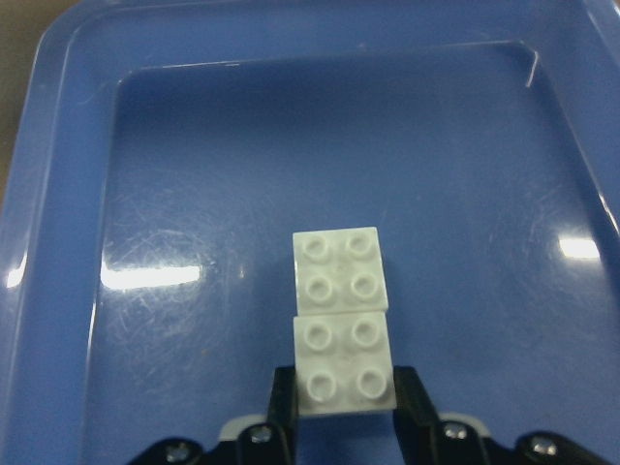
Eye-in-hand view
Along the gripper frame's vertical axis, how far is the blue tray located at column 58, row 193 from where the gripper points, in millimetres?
Up 73 mm.
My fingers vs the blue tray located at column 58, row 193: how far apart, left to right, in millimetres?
Left 112 mm.
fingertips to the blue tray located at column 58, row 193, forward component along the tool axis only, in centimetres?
About 2.3 cm.
